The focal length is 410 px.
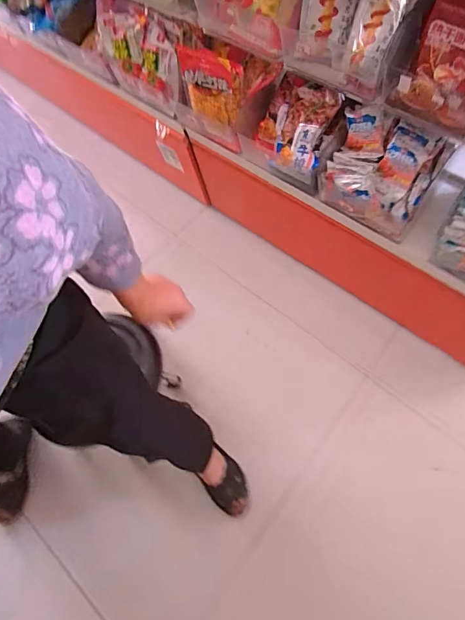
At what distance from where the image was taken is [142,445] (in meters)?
0.71

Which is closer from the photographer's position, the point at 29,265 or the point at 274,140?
the point at 29,265

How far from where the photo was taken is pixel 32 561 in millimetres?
1063

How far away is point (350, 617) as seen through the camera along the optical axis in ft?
3.40

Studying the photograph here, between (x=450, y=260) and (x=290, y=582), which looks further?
(x=290, y=582)

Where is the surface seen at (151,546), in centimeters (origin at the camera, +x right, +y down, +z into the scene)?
(-16.3, 51.2, 107.2)

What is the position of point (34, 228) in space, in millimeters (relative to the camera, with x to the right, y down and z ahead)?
(-96, -45, 220)

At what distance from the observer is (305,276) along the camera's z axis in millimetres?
1254

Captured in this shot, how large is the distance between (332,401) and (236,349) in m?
0.30

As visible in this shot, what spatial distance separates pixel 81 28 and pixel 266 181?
0.77 m

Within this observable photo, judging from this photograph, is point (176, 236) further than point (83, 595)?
Yes

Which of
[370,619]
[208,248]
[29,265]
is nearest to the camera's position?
[29,265]

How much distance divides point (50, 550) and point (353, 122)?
114.8cm

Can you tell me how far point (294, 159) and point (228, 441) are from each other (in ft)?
2.44

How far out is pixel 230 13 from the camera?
76.5 cm

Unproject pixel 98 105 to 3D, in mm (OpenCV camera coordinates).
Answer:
(-483, -777, 1502)

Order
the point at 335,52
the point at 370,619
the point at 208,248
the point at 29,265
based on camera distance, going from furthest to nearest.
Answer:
the point at 208,248 → the point at 370,619 → the point at 335,52 → the point at 29,265

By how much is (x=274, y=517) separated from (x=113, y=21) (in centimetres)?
132.9

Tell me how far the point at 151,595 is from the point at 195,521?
151mm

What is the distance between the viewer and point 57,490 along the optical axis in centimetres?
111.7

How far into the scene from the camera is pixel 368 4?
24.61 inches

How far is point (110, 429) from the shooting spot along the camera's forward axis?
2.154 feet

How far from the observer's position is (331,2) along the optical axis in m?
0.68
